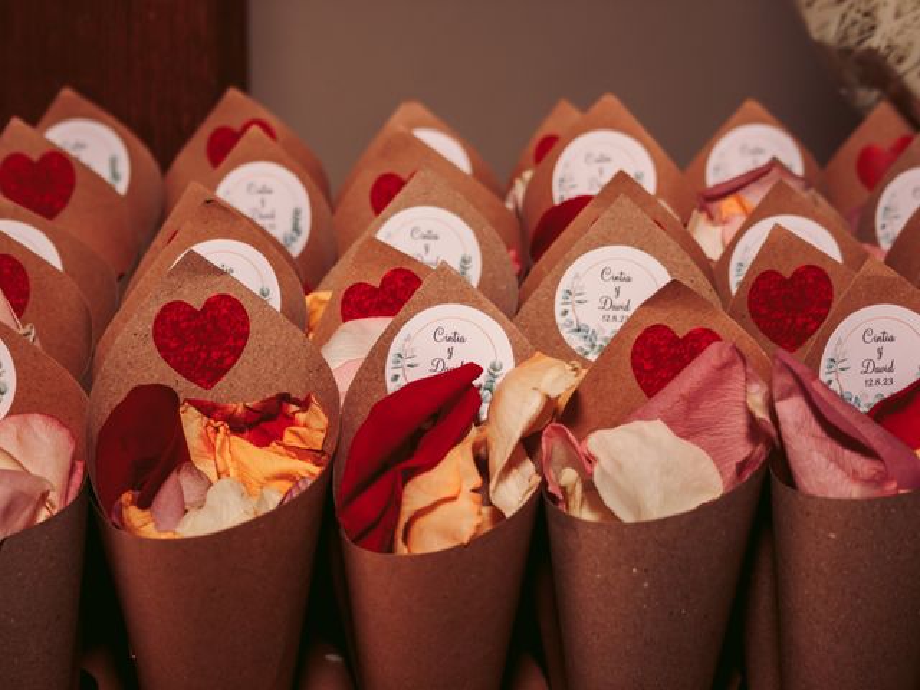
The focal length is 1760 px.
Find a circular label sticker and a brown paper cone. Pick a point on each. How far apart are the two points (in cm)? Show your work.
Circular label sticker: at (450, 348), depth ≈ 53.0 cm
Brown paper cone: at (236, 121), depth ≈ 79.4 cm
Difference in the image plane ≈ 14.2 cm
Depth difference = 79.4 - 53.0 = 26.4 cm
Distance = √(difference in the image plane² + depth difference²) = √(14.2² + 26.4²) = 30.0 cm
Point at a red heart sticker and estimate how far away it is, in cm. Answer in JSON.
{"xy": [201, 338], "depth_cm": 52.8}
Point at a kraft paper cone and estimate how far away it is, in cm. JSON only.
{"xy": [597, 212], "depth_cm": 61.2}
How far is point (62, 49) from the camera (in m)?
0.936
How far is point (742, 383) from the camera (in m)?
0.498
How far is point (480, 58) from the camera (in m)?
1.011
